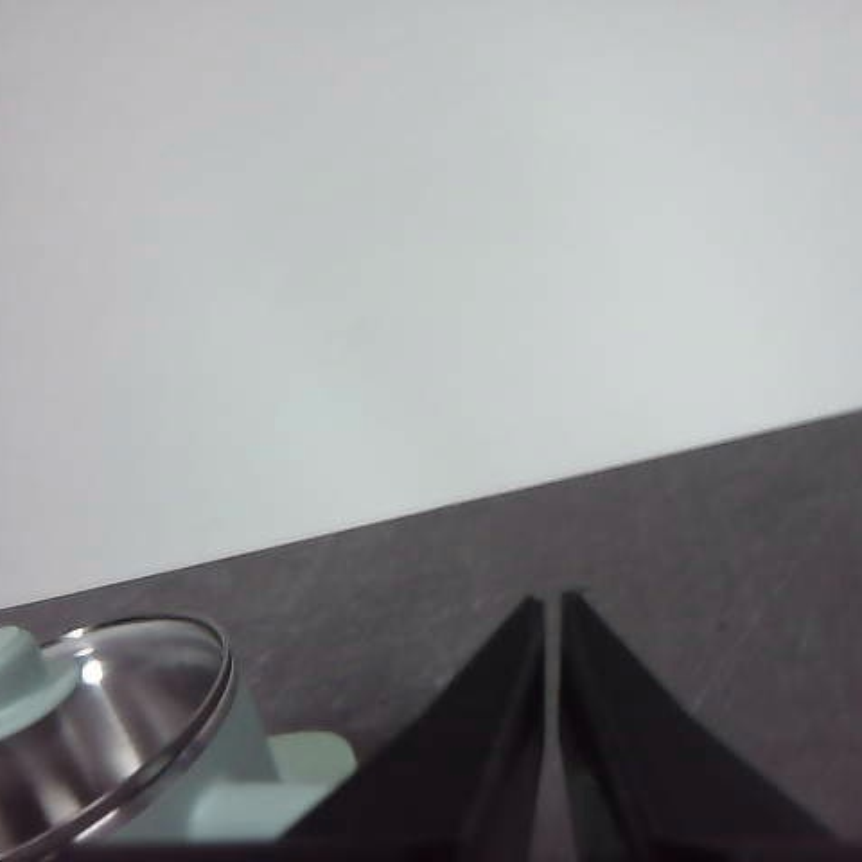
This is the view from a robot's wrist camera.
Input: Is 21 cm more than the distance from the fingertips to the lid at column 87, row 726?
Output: nope
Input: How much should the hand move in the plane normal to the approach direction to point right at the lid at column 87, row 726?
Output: 20.6 cm left, 18.3 cm down
